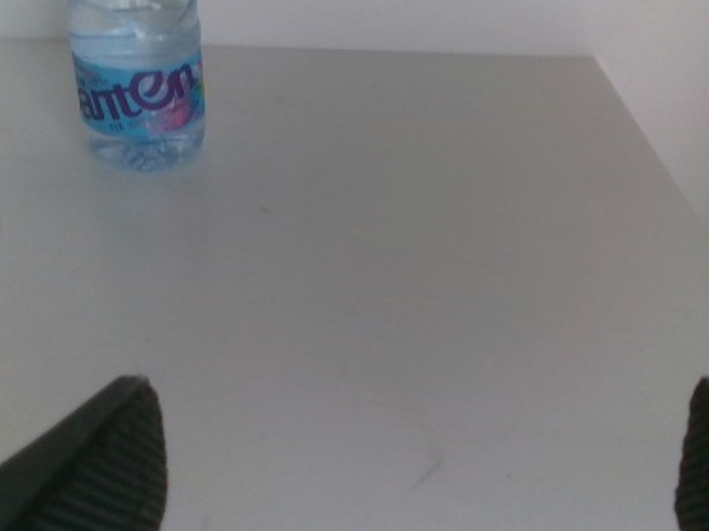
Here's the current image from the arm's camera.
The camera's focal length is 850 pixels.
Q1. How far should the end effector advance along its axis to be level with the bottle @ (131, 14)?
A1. Something like 33.7 centimeters.

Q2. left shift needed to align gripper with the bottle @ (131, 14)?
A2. Yes

